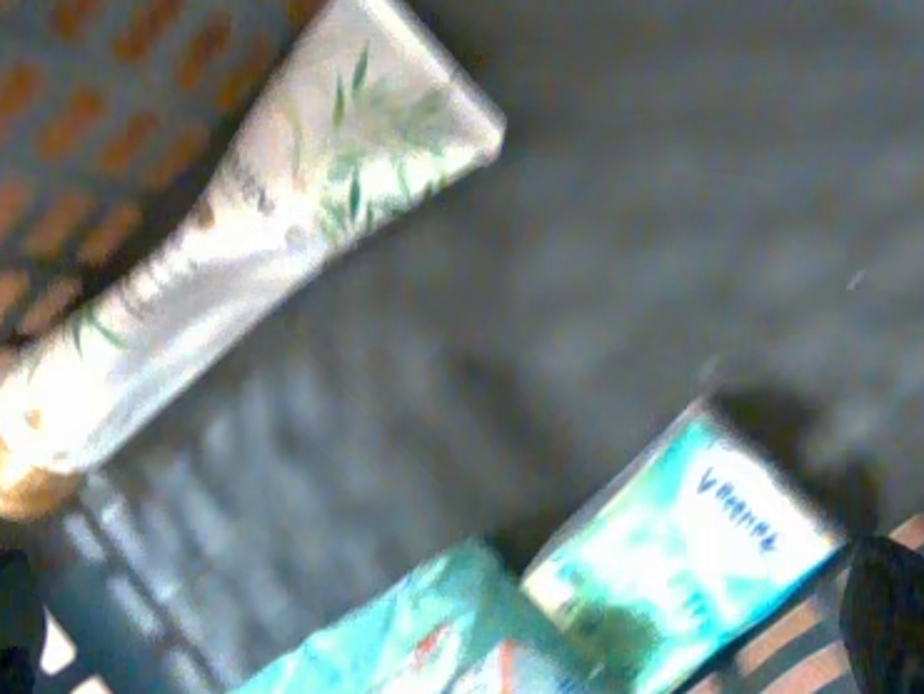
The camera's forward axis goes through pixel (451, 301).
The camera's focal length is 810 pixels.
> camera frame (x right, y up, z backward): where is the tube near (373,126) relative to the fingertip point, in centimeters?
(-2.1, 8.7, -14.9)
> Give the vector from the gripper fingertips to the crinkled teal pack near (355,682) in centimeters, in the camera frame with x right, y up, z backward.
(-2.7, -8.4, -15.3)
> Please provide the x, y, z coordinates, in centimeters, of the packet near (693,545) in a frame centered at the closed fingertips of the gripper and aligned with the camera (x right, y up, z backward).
(7.1, -3.6, -13.5)
